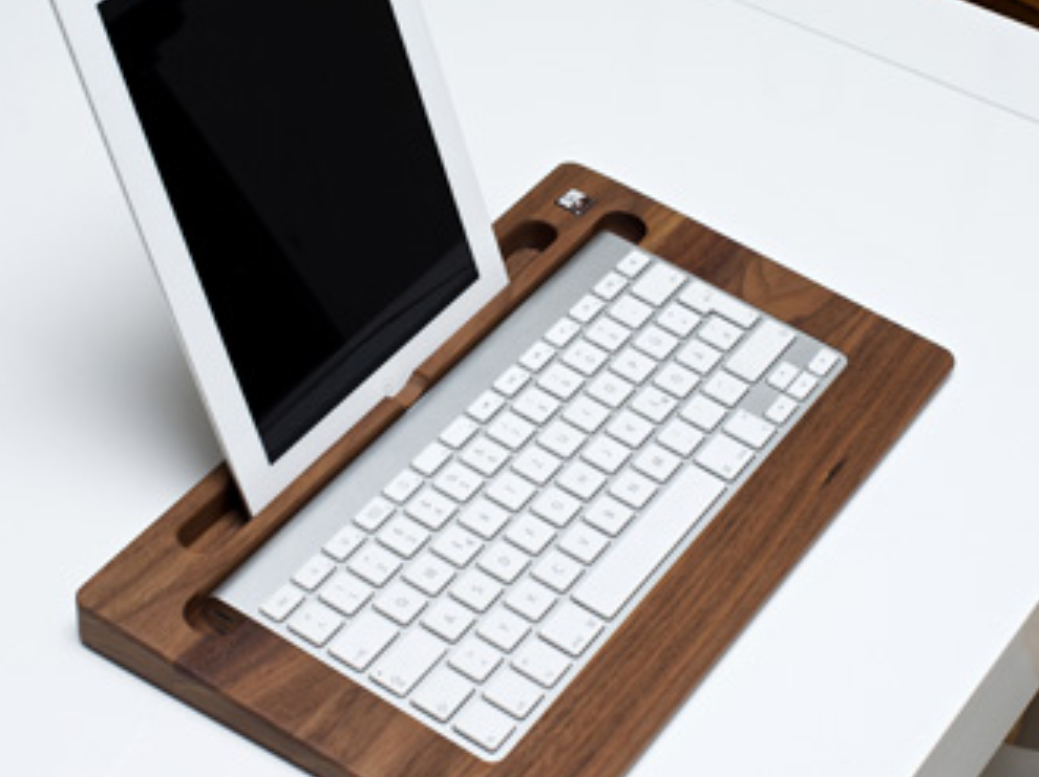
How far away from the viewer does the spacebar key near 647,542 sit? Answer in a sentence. The depth of the spacebar key near 647,542 is 122cm.
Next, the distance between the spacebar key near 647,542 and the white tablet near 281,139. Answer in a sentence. The estimated distance from the white tablet near 281,139 to the spacebar key near 647,542 is 22cm.
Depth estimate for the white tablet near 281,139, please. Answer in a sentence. The white tablet near 281,139 has a depth from the camera of 122cm.
